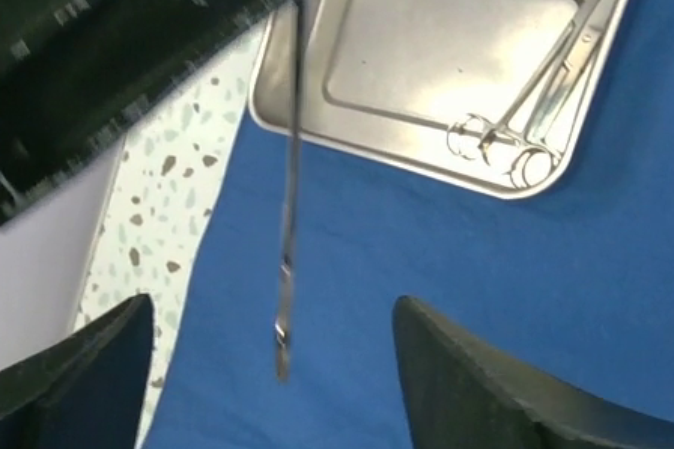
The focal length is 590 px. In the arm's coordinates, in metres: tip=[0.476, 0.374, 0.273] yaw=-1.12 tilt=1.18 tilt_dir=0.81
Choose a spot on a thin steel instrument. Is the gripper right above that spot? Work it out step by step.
Thin steel instrument: at (289, 214)
Spot straight below the gripper: (561, 325)
Error right in the image: about -0.194 m
Error up in the image: about 0.090 m
Image right, in the arm's axes = (cos(yaw), sin(yaw)) = (cos(-1.12), sin(-1.12)) = (0.436, -0.900)
Image up, in the arm's axes = (-sin(yaw), cos(yaw)) = (0.900, 0.436)
Move = error right * image right + error up * image up = -0.194 * (0.436, -0.900) + 0.090 * (0.900, 0.436) = (-0.004, 0.214) m
New position = tip + move = (0.476, 0.374) + (-0.004, 0.214) = (0.472, 0.588) m
Distance to move = sqrt((-0.004)^2 + 0.214^2) = 0.214 m
Lined up (within 0.02 m)? 0.214 >= 0.02, so no
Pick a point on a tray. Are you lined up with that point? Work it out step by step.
Tray: at (282, 94)
Spot straight below the gripper: (561, 325)
Error right in the image: about -0.191 m
Error up in the image: about 0.185 m
Image right, in the arm's axes = (cos(yaw), sin(yaw)) = (cos(-1.12), sin(-1.12)) = (0.436, -0.900)
Image up, in the arm's axes = (-sin(yaw), cos(yaw)) = (0.900, 0.436)
Move = error right * image right + error up * image up = -0.191 * (0.436, -0.900) + 0.185 * (0.900, 0.436) = (0.083, 0.253) m
New position = tip + move = (0.476, 0.374) + (0.083, 0.253) = (0.559, 0.627) m
Distance to move = sqrt(0.083^2 + 0.253^2) = 0.266 m
Lined up (within 0.02 m)? 0.266 >= 0.02, so no
